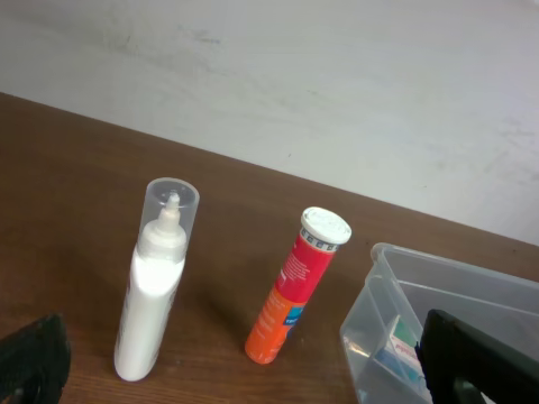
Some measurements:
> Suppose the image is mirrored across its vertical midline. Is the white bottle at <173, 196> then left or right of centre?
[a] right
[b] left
a
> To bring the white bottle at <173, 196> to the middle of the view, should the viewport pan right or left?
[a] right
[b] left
b
